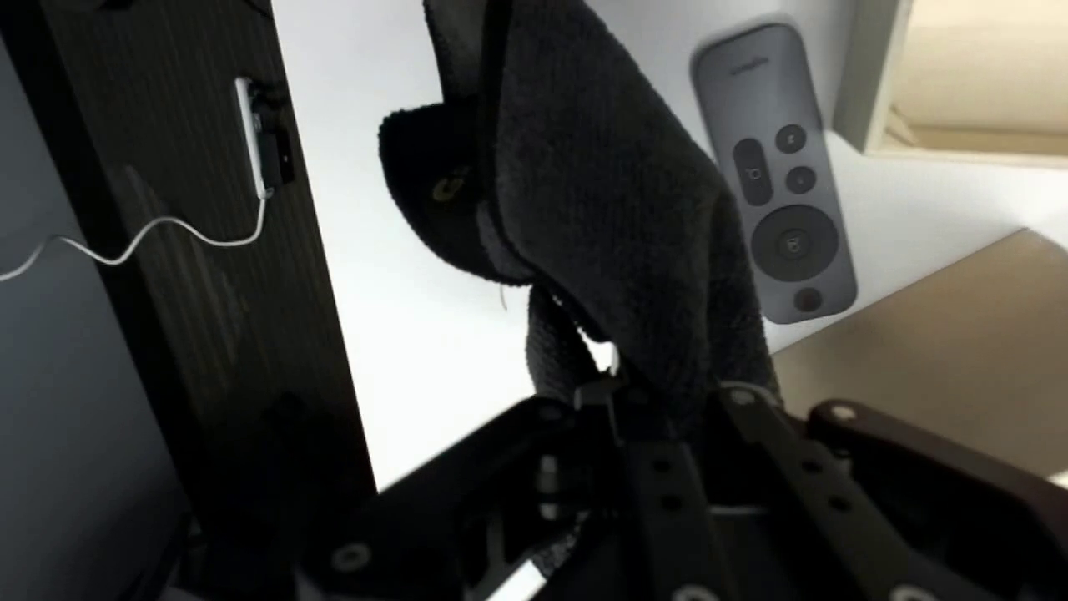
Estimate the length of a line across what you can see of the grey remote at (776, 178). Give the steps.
Actual span ≈ 13.8 cm
Opposite edges: (741, 35), (811, 318)
Span in pixels = √((811 - 741)² + (318 - 35)²) = 292 px
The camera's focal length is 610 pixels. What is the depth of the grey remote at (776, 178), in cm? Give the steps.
Distance = focal length × actual span / span in pixels = 610 × 13.8 / 292 = 28.8 cm
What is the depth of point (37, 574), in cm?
123.1
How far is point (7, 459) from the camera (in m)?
1.17
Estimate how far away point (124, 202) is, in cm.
135.2
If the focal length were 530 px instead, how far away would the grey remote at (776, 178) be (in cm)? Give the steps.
Distance = focal length × actual span / span in pixels = 530 × 13.8 / 292 = 25.0 cm
